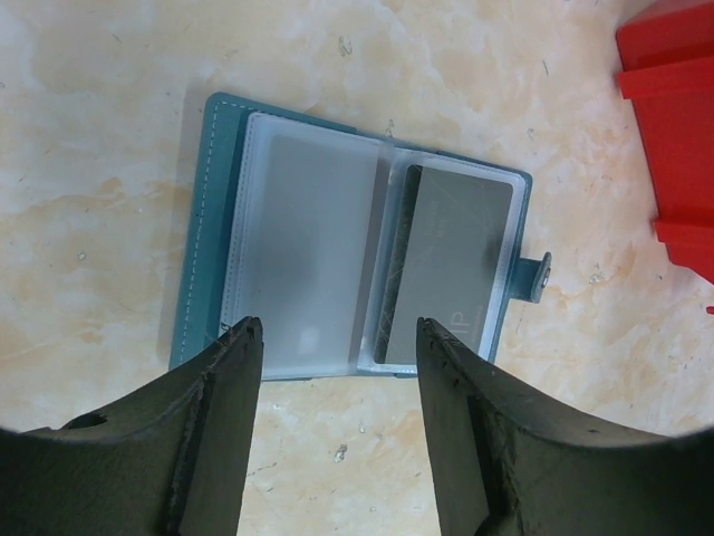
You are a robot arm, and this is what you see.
The side offset from the fingertips to the red bin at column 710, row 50 works out to 6 in right.
Along the gripper's pointing direction, the red bin lies ahead of the fingertips by 5 in.
